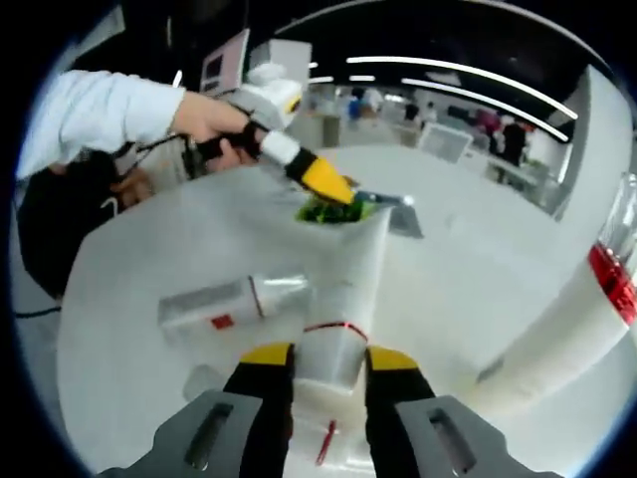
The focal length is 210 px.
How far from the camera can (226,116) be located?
0.547 ft

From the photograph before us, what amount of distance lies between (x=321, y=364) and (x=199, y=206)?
30.7 centimetres

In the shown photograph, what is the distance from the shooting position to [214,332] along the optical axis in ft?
0.431

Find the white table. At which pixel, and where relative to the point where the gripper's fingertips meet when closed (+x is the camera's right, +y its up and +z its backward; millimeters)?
[478,269], offset (165, 31, -79)

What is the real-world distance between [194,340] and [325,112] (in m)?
3.396

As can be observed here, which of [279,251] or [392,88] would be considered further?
[392,88]

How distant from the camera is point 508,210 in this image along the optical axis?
38.9 centimetres

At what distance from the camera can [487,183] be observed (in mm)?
560

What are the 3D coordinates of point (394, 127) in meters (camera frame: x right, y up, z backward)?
(0.753, 1.420, -2.115)

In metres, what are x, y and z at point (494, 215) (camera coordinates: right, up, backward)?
(0.344, 0.069, -0.343)

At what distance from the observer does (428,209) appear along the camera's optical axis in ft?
1.044

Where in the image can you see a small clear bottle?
(231, 302)

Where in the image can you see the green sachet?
[333, 210]

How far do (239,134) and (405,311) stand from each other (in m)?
0.234

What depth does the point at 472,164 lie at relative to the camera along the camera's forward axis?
1650mm

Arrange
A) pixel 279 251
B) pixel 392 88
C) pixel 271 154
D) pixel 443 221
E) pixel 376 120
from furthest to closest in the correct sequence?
pixel 392 88, pixel 376 120, pixel 443 221, pixel 279 251, pixel 271 154

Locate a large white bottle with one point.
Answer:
(567, 334)

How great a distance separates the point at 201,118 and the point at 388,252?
0.817ft

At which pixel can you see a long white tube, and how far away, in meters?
[343, 289], 0.128 meters

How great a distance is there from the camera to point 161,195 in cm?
32.8

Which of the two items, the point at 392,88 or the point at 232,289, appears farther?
the point at 392,88

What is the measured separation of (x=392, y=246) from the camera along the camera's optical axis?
0.754ft
